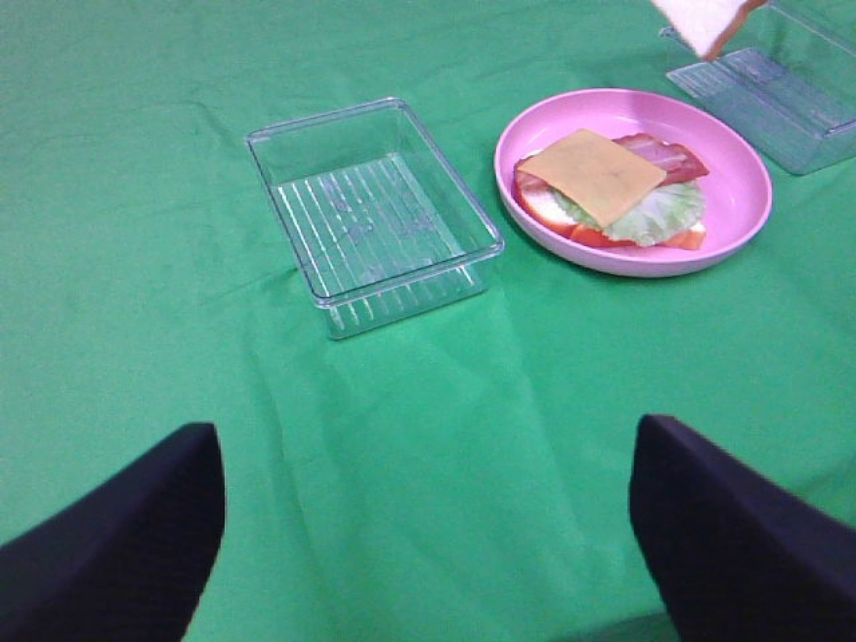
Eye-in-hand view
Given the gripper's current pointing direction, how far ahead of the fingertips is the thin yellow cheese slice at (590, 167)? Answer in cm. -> 40.8 cm
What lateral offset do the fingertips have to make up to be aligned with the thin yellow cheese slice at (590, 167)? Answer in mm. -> Right: 133 mm
